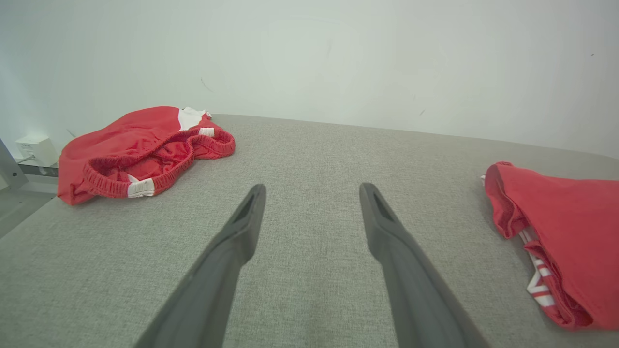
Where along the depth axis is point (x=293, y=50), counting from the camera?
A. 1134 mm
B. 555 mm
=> B. 555 mm
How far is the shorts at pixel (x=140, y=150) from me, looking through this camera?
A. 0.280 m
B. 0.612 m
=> A. 0.280 m
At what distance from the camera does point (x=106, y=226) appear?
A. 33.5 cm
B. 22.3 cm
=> B. 22.3 cm
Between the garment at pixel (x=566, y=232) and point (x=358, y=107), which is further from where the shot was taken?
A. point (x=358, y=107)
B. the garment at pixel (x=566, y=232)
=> A. point (x=358, y=107)
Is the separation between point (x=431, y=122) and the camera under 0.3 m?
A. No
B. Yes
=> A. No
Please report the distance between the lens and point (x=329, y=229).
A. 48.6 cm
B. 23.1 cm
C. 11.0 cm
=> B. 23.1 cm
